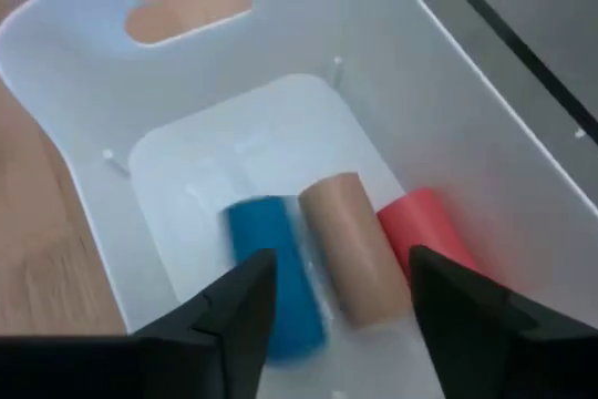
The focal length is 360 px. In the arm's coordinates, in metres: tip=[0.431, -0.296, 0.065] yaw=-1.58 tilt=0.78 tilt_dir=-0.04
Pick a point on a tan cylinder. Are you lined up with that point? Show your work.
Tan cylinder: at (351, 261)
Where the gripper would land if lowered vertically: (323, 296)
Gap right in the picture ≈ 0.009 m
Gap up in the picture ≈ 0.010 m
Picture right, in the arm's axes = (cos(yaw), sin(yaw)) = (cos(-1.58), sin(-1.58)) = (-0.009, -1.000)
Picture up, in the arm's axes = (-sin(yaw), cos(yaw)) = (1.000, -0.009)
Move = gap right × picture right + gap up × picture up = 0.009 × (-0.009, -1.000) + 0.010 × (1.000, -0.009) = (0.010, -0.009) m
New position = tip + move = (0.431, -0.296) + (0.010, -0.009) = (0.441, -0.305) m
Distance to move = √(0.010² + (-0.009)²) = 0.013 m
Lined up (within 0.02 m)? 0.013 < 0.02, so yes
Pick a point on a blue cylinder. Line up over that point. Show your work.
Blue cylinder: at (291, 290)
Where the gripper would land if lowered vertically: (323, 296)
Gap right in the picture ≈ -0.015 m
Gap up in the picture ≈ -0.003 m
Picture right, in the arm's axes = (cos(yaw), sin(yaw)) = (cos(-1.58), sin(-1.58)) = (-0.009, -1.000)
Picture up, in the arm's axes = (-sin(yaw), cos(yaw)) = (1.000, -0.009)
Move = gap right × picture right + gap up × picture up = -0.015 × (-0.009, -1.000) + (-0.003) × (1.000, -0.009) = (-0.003, 0.015) m
New position = tip + move = (0.431, -0.296) + (-0.003, 0.015) = (0.428, -0.281) m
Distance to move = √((-0.003)² + 0.015²) = 0.015 m
Lined up before moving (within 0.02 m)? 0.015 < 0.02, so yes
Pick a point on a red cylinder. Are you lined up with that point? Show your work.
Red cylinder: at (429, 226)
Where the gripper would land if lowered vertically: (323, 296)
Gap right in the picture ≈ 0.041 m
Gap up in the picture ≈ 0.024 m
Picture right, in the arm's axes = (cos(yaw), sin(yaw)) = (cos(-1.58), sin(-1.58)) = (-0.009, -1.000)
Picture up, in the arm's axes = (-sin(yaw), cos(yaw)) = (1.000, -0.009)
Move = gap right × picture right + gap up × picture up = 0.041 × (-0.009, -1.000) + 0.024 × (1.000, -0.009) = (0.024, -0.041) m
New position = tip + move = (0.431, -0.296) + (0.024, -0.041) = (0.455, -0.337) m
Distance to move = √(0.024² + (-0.041)²) = 0.048 m
Lined up (within 0.02 m)? 0.048 ≥ 0.02, so no
